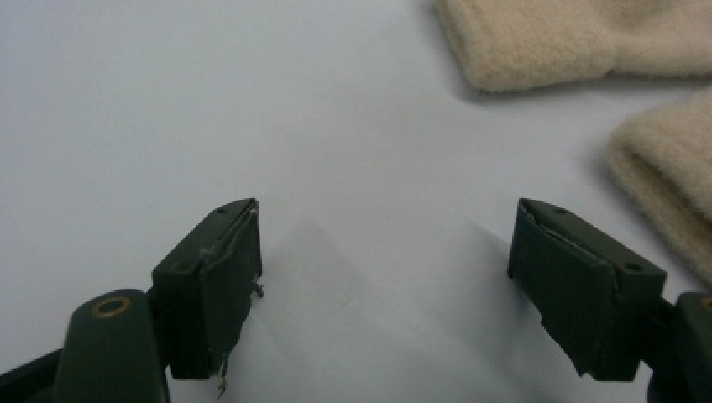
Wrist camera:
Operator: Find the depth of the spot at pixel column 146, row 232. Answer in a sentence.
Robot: Looking through the camera, the spot at pixel column 146, row 232 is about 11.2 cm away.
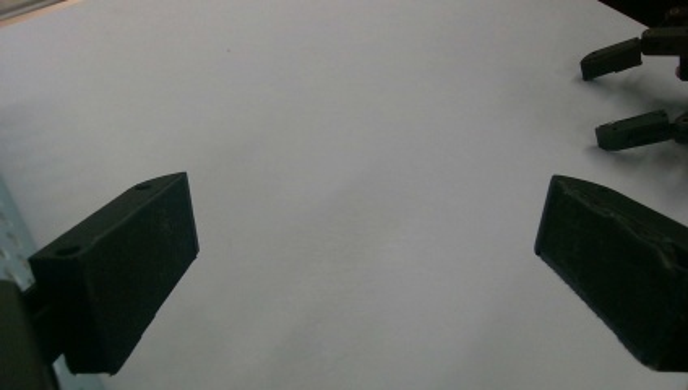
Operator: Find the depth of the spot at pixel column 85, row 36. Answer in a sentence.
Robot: Looking through the camera, the spot at pixel column 85, row 36 is about 28.6 cm away.
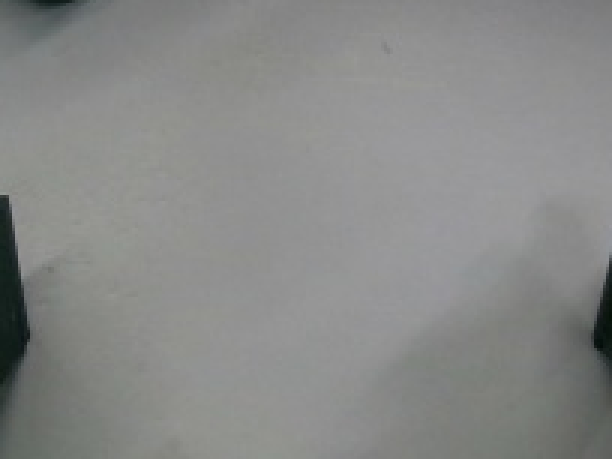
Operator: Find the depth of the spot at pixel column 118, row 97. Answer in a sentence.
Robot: Looking through the camera, the spot at pixel column 118, row 97 is about 11.6 cm away.
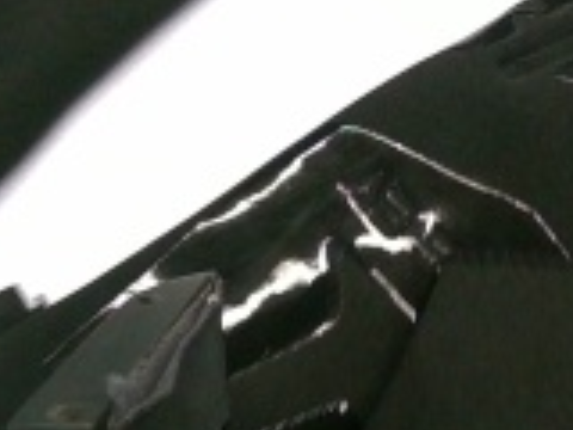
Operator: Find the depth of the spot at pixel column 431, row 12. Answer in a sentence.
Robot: Looking through the camera, the spot at pixel column 431, row 12 is about 16.7 cm away.
